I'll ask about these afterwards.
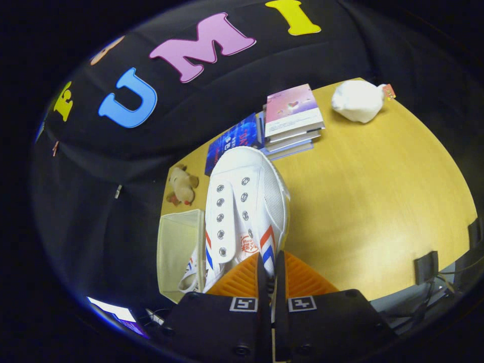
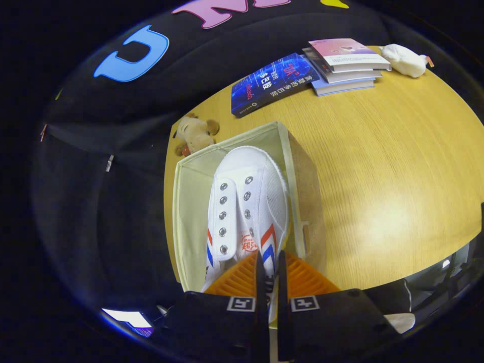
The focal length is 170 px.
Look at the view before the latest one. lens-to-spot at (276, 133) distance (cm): 40.2
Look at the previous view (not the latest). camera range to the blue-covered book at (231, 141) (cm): 56.9
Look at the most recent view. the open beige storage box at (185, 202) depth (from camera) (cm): 24.9
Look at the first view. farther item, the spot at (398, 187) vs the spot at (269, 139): spot at (269, 139)
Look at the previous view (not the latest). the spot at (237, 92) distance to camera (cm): 65.0
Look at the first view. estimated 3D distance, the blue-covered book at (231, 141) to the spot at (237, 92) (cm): 31.3
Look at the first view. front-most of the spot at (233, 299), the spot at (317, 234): spot at (233, 299)
